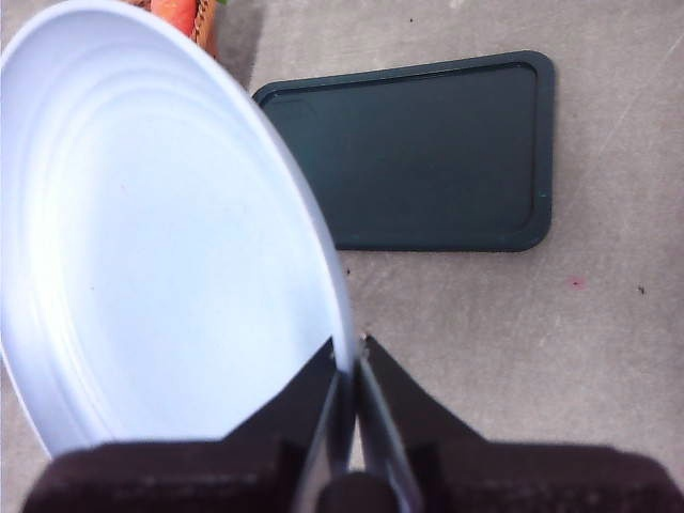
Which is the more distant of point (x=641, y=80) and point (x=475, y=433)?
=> point (x=641, y=80)
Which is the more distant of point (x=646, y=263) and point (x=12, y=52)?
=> point (x=646, y=263)
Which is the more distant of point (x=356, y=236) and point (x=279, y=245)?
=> point (x=356, y=236)
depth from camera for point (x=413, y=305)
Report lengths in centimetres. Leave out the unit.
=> 34.9
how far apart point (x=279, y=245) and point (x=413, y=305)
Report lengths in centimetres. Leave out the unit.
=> 21.6
